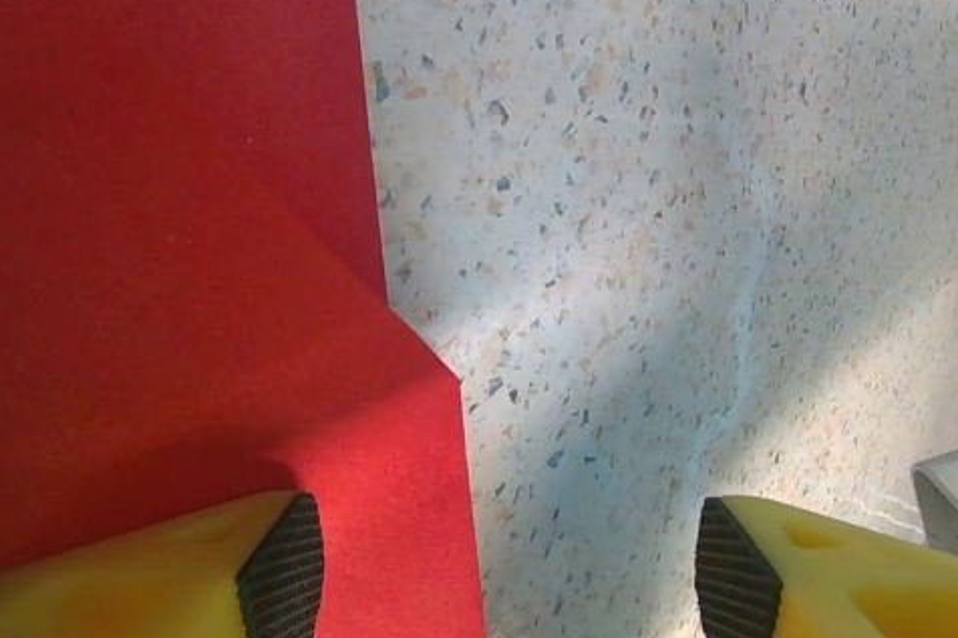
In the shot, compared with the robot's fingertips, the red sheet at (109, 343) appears higher.
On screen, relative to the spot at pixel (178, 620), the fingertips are higher.
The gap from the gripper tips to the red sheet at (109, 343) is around 4.9 centimetres.
